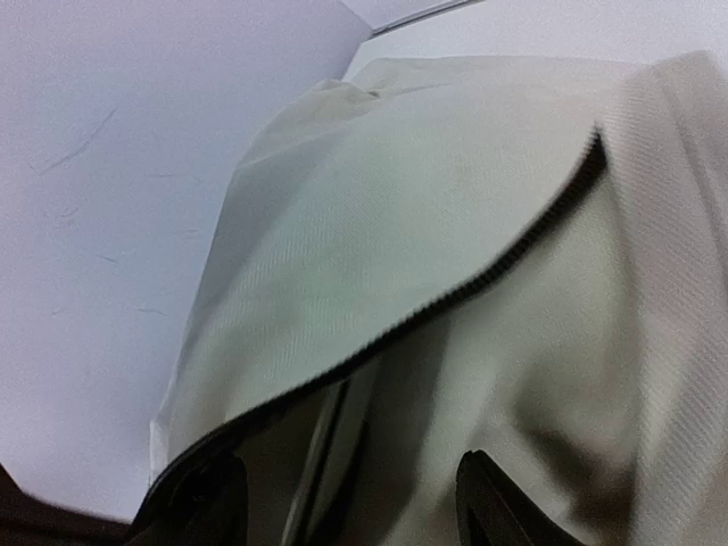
Q: Distance of the spot at pixel (209, 97) from the lens, in inches?
A: roughly 17.3 in
Q: Could you check if the spot at pixel (134, 223) is closer to the camera than 7 in? Yes or no?
A: no
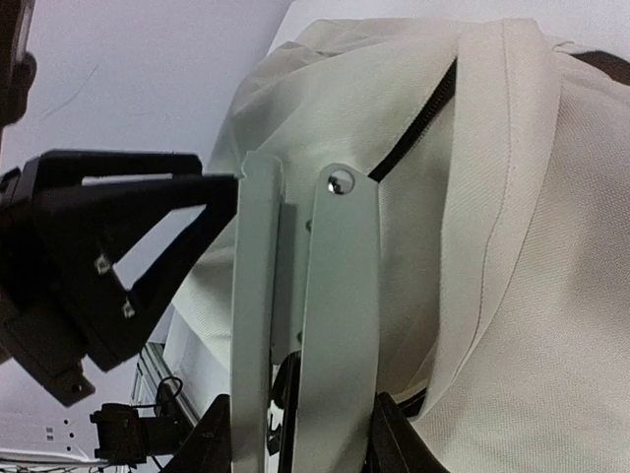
Q: Distance of the spot at pixel (59, 329) from the lens, in inches?
A: roughly 3.6 in
Q: Could you check if the spot at pixel (88, 81) is closer to the camera than 6 in? Yes or no?
A: no
